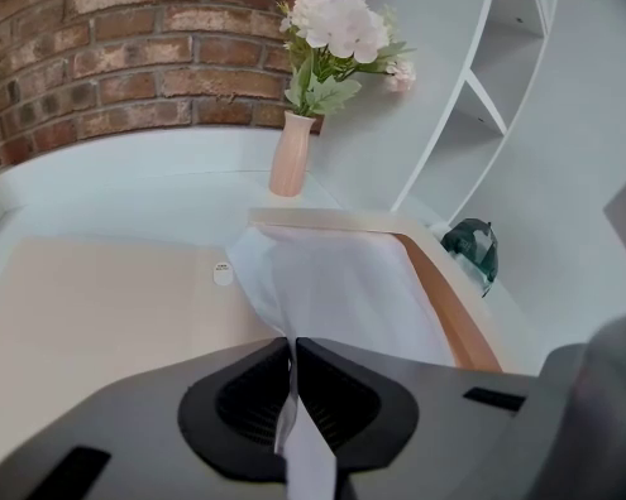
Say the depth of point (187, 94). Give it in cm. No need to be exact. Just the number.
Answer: 25
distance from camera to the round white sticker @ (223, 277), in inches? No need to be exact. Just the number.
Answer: 7
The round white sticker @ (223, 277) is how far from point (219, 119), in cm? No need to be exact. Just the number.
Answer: 33
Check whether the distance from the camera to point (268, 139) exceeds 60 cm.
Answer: No.
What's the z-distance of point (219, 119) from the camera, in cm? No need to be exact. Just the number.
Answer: 31
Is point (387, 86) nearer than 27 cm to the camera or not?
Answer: Yes.
